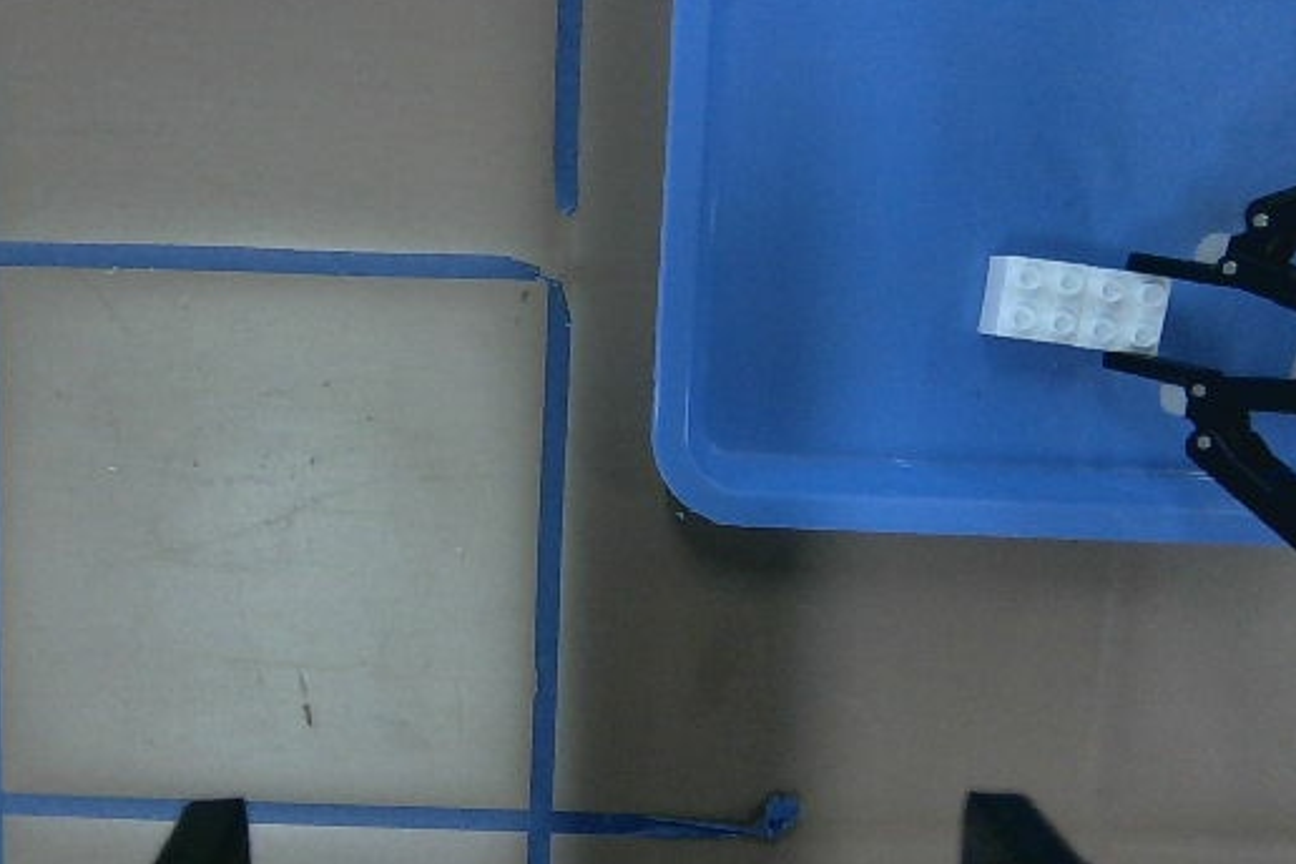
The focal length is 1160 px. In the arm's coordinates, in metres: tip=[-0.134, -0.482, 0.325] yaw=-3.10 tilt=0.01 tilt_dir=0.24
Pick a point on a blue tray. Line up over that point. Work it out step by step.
Blue tray: pixel (958, 48)
Spot straight below the gripper: (560, 443)
Gap right in the image: about 0.162 m
Gap up in the image: about 0.159 m
Image right, in the arm's axes = (cos(yaw), sin(yaw)) = (cos(-3.10), sin(-3.10)) = (-0.999, -0.042)
Image up, in the arm's axes = (-sin(yaw), cos(yaw)) = (0.042, -0.999)
Move = gap right * image right + gap up * image up = 0.162 * (-0.999, -0.042) + 0.159 * (0.042, -0.999) = (-0.155, -0.166) m
New position = tip + move = (-0.134, -0.482) + (-0.155, -0.166) = (-0.289, -0.648) m
Length of the move = sqrt((-0.155)^2 + (-0.166)^2) = 0.227 m
Lined up before the move (within 0.02 m)? 0.227 >= 0.02, so no
